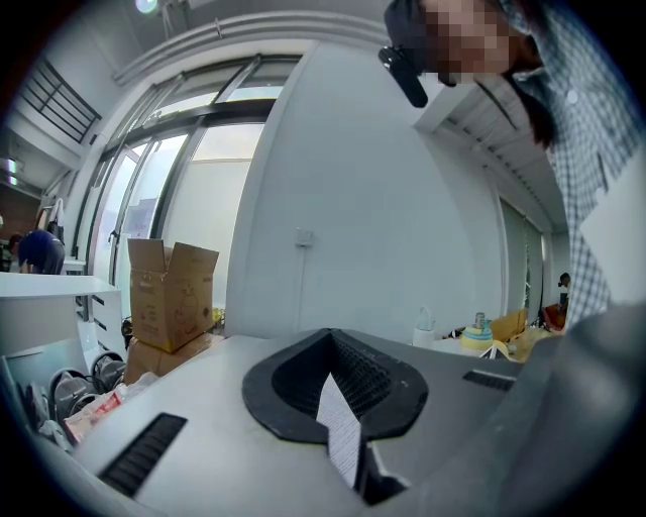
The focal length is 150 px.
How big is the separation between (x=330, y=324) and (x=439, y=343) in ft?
1.965

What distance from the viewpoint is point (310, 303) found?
0.740 m

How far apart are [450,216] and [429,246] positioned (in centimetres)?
35.7

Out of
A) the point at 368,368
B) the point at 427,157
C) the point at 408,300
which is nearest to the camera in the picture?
the point at 368,368

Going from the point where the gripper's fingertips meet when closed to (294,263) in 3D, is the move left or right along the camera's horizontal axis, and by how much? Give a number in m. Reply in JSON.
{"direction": "left", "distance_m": 0.165}

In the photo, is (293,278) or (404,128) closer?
(293,278)

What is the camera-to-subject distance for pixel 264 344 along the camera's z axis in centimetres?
58.3

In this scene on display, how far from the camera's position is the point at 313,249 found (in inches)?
30.30

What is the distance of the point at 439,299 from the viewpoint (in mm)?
844

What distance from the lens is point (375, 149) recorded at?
2.911 feet

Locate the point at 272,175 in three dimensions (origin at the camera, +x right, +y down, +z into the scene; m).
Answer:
(-0.305, -0.470, 0.778)

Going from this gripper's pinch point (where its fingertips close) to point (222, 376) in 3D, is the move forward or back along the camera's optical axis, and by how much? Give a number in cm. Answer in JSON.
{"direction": "forward", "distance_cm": 21.1}

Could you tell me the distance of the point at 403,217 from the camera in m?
0.859

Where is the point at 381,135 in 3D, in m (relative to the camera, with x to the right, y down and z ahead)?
(0.409, -0.901, 0.911)

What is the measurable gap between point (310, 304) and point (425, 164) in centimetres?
129.6

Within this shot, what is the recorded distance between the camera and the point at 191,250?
0.508 metres

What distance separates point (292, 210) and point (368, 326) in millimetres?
746

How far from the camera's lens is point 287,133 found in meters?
0.817

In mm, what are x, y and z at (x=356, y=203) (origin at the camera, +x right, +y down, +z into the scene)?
(177, -307, 825)

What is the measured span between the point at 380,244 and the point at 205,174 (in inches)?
61.36

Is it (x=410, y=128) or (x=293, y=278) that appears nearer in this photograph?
(x=293, y=278)

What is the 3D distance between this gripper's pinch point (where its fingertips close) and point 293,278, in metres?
0.656

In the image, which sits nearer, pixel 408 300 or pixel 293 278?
pixel 293 278

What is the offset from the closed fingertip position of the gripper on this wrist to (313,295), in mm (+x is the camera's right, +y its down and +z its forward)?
(-69, 136, 637)

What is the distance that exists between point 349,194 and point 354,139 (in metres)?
0.447

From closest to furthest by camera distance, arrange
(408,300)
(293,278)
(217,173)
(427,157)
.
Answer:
(293,278)
(408,300)
(427,157)
(217,173)

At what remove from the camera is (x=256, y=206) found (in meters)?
0.749
